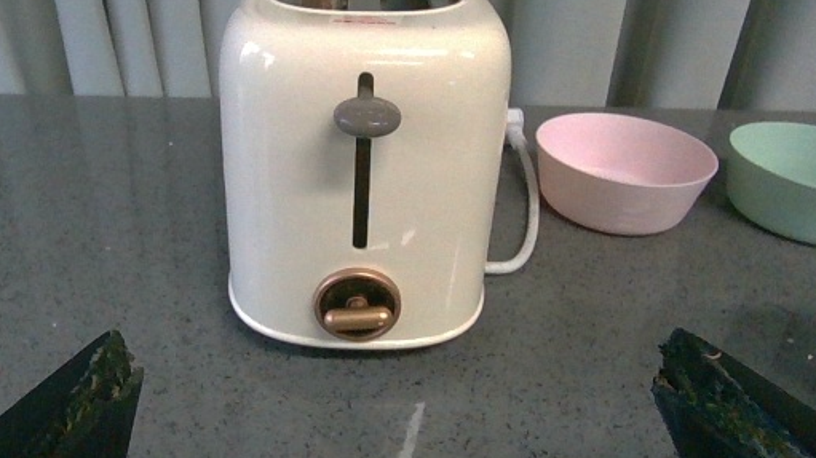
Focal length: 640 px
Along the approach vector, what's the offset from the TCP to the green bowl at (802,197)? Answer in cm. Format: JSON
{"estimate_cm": 26.9}
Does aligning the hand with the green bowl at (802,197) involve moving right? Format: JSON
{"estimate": true}
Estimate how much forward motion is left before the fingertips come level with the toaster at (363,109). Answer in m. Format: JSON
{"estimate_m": 0.137}
